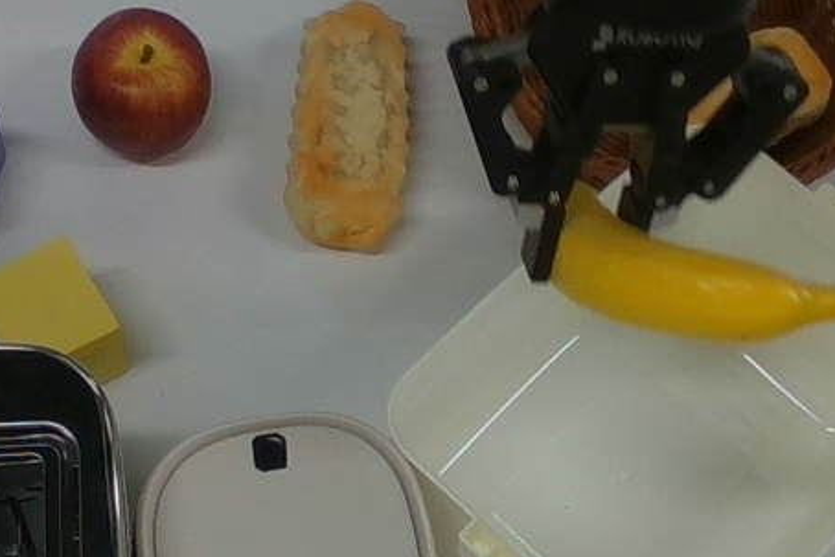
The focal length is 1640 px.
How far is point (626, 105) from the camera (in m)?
0.613
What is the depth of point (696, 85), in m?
0.600
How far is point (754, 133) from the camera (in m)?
0.625
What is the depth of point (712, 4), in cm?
56.0
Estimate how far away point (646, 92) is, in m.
0.610
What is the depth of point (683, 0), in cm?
55.7
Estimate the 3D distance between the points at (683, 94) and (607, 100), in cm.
2.8
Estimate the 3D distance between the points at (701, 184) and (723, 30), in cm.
8.4
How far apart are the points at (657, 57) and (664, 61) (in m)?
0.004
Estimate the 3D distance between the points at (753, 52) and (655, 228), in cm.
8.1
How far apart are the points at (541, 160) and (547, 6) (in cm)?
7.2
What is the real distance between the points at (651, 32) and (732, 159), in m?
0.089
